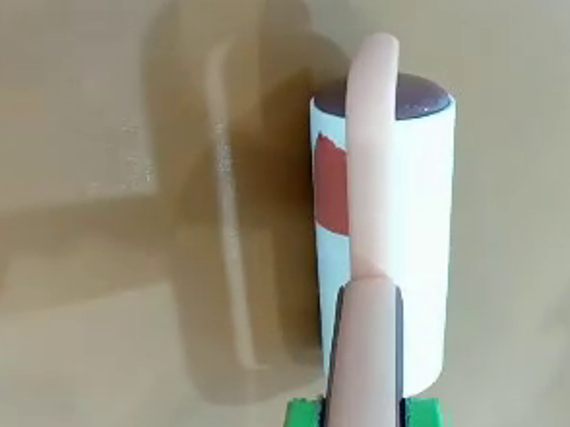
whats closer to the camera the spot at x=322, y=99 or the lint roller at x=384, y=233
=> lint roller at x=384, y=233
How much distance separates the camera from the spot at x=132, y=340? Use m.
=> 0.189
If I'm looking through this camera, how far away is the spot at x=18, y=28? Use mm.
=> 143
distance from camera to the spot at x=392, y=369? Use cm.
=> 14.7
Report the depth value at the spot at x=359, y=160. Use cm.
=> 16.6
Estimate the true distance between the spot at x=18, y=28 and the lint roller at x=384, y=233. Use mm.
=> 99
